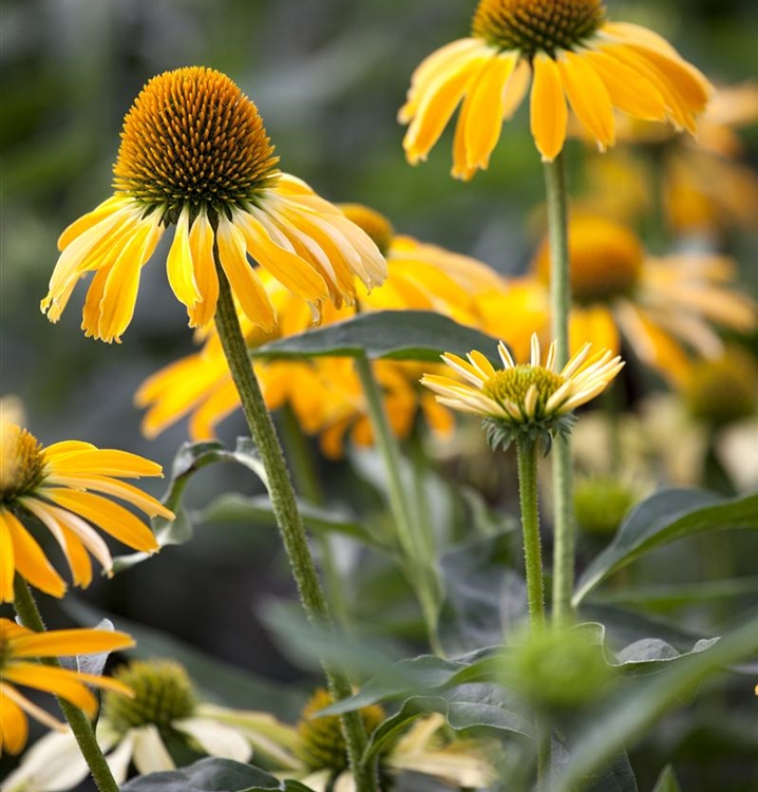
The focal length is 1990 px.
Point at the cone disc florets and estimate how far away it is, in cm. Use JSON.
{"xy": [193, 145], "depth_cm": 45.2}
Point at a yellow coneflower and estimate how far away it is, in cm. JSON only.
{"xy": [328, 378], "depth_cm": 57.8}
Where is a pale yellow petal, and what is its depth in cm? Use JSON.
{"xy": [243, 276], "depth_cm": 42.9}
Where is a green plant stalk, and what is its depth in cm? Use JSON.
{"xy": [561, 350], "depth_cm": 48.9}
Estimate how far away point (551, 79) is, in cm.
50.4
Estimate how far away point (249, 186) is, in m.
0.457
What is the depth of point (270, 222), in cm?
44.5
